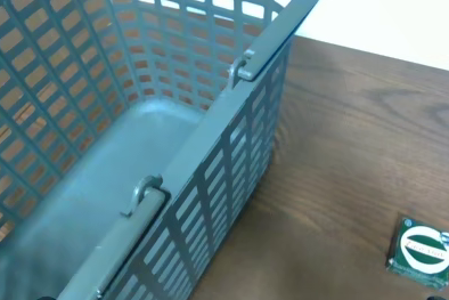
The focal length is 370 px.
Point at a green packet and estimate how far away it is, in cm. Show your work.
Pixel: (424, 244)
Edges: (414, 280), (432, 227)
Size in pixels = √((432 − 414)² + (280 − 227)²) = 56 px
Actual size ≈ 6.5 cm
Depth = focal length × actual size / size in pixels = 370 × 6.5 / 56 = 42.9 cm
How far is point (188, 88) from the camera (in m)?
0.511
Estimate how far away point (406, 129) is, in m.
0.540
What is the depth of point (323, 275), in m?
0.437
